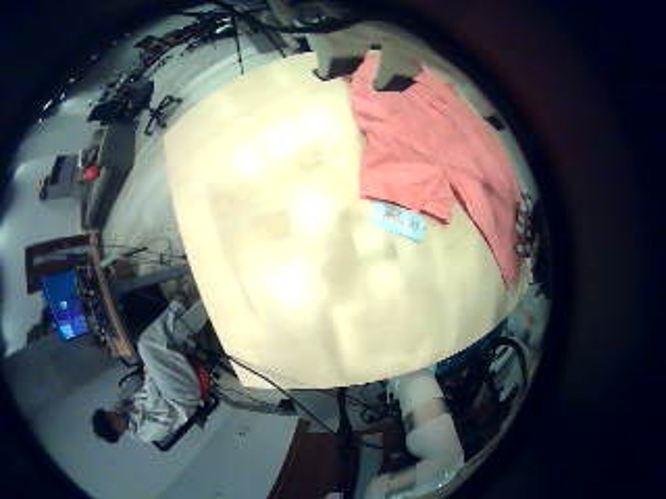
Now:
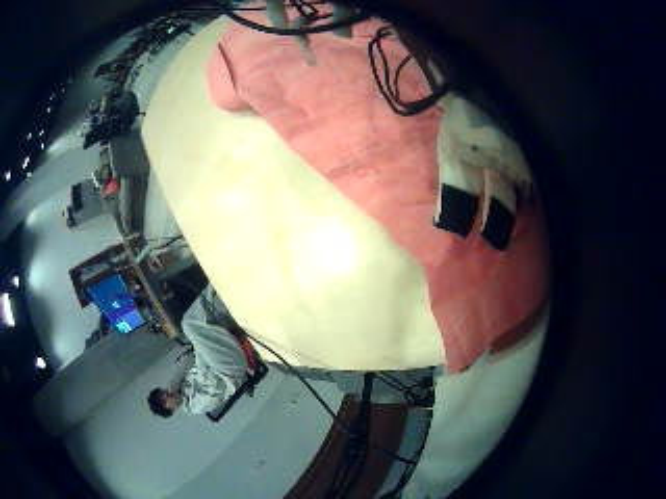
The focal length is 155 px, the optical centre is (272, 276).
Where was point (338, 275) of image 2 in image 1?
[329, 317]
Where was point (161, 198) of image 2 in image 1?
[133, 202]
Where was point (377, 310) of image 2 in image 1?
[351, 341]
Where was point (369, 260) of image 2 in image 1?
[350, 310]
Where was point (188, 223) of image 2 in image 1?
[198, 251]
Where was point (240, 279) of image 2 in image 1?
[243, 312]
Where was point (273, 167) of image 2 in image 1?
[302, 240]
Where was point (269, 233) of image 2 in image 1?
[285, 283]
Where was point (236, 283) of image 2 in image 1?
[237, 315]
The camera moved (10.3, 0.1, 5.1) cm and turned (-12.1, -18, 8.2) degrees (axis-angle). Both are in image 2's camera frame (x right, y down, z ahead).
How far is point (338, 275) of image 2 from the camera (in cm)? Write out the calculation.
In image 1: (329, 317)
Lens distortion: small
With the camera's turn undone = (329, 317) rotated by (12.1, 18, -8.2) degrees = (395, 274)
Shift in x = 395 - 338 = 57 px
Pixels from centre = 395 - 272 = 123 px
Depth = (focal length * move right - pixels from centre * move ahead) / shift = (155 * 10.3 - 123 * 5.1) / 57 = (1596.5 - 627.3) / 57 = 969.2 / 57 = 17.0 cm
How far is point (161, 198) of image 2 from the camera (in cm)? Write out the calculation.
In image 1: (133, 202)
Lens distortion: too large to triangulate
Depth ≈ 186.8 cm
